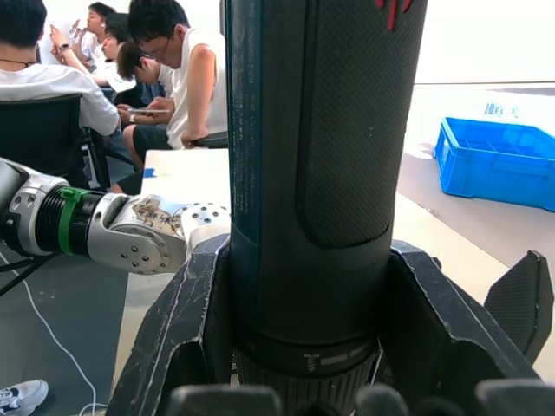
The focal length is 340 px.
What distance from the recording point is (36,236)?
0.826ft

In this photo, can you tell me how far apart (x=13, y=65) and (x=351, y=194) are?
129.1cm

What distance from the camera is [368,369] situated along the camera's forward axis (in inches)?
3.30

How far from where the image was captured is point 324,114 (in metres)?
0.055

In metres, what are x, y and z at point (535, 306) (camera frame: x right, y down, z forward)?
(0.101, 0.039, 0.132)

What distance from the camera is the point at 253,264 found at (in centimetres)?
6.8

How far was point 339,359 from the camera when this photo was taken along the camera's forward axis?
7.5 cm

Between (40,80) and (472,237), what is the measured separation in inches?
47.19

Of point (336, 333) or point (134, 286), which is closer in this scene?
point (336, 333)

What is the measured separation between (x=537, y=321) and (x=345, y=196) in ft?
0.407

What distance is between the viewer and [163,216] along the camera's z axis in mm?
268

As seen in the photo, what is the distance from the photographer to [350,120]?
2.21 inches

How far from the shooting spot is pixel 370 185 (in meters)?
0.061

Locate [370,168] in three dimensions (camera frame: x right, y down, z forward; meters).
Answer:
(0.017, -0.007, 0.060)

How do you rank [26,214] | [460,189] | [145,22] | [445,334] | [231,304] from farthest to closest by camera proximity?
[145,22] → [460,189] → [26,214] → [231,304] → [445,334]

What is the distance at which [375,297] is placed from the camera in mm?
74

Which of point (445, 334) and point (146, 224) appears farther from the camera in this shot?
point (146, 224)

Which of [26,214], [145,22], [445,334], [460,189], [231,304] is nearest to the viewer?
[445,334]

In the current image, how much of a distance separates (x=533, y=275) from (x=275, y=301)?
0.394 ft

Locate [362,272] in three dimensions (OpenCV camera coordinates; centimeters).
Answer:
(1.7, 1.3, 6.8)

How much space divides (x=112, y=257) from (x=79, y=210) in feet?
0.142

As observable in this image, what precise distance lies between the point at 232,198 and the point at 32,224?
247 mm
